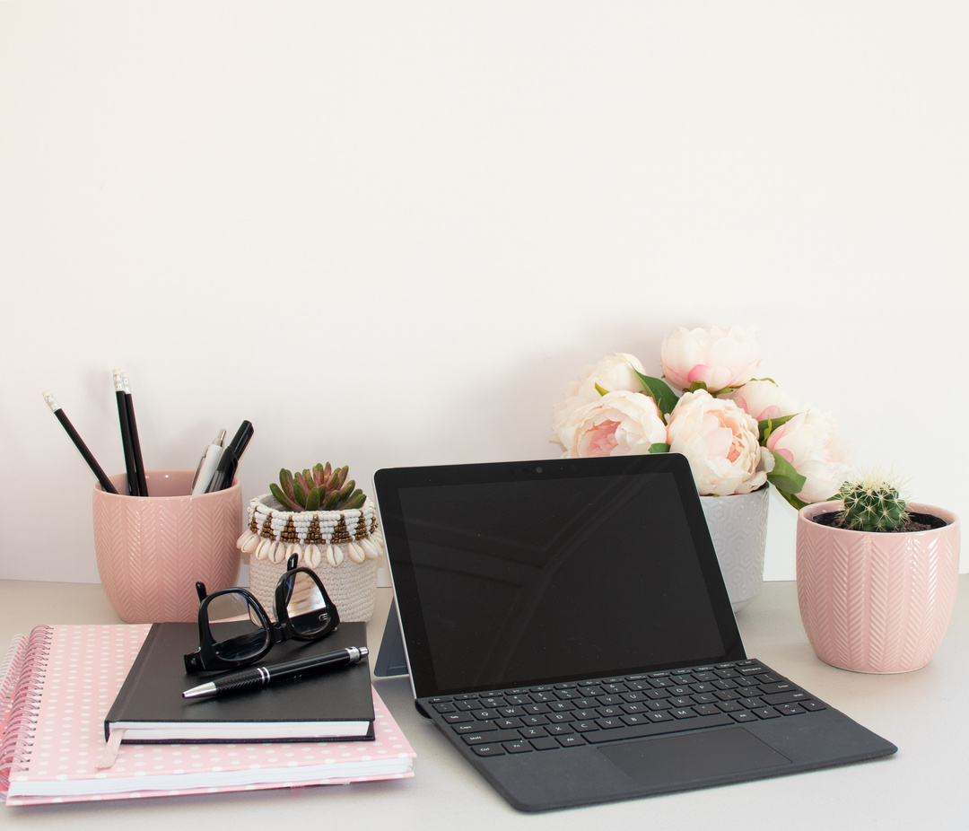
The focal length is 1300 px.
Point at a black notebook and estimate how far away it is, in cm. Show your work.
Pixel: (242, 709)
Opposite edges: (114, 701), (371, 695)
Size in pixels = sqrt((371 - 114)^2 + (701 - 695)^2) = 257 px
Actual size: about 15.6 cm
Depth = focal length * actual size / size in pixels = 1300 * 15.6 / 257 = 78.9 cm
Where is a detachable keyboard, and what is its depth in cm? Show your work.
Pixel: (618, 708)
Opposite edges: (438, 720), (822, 702)
Size in pixels = sqrt((822 - 438)^2 + (720 - 702)^2) = 384 px
Actual size: about 24.8 cm
Depth = focal length * actual size / size in pixels = 1300 * 24.8 / 384 = 84.0 cm
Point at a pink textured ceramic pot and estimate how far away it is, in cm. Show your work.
Pixel: (876, 590)
Opposite edges: (798, 581), (954, 599)
Size in pixels = sqrt((954 - 798)^2 + (599 - 581)^2) = 157 px
Actual size: about 11.1 cm
Depth = focal length * actual size / size in pixels = 1300 * 11.1 / 157 = 91.9 cm
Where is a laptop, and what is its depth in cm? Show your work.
Pixel: (588, 635)
Opposite edges: (378, 503), (886, 756)
Size in pixels = sqrt((886 - 378)^2 + (756 - 503)^2) = 568 px
Actual size: about 38.6 cm
Depth = focal length * actual size / size in pixels = 1300 * 38.6 / 568 = 88.3 cm
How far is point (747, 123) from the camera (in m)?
1.11
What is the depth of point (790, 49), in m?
1.10
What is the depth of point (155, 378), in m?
1.09
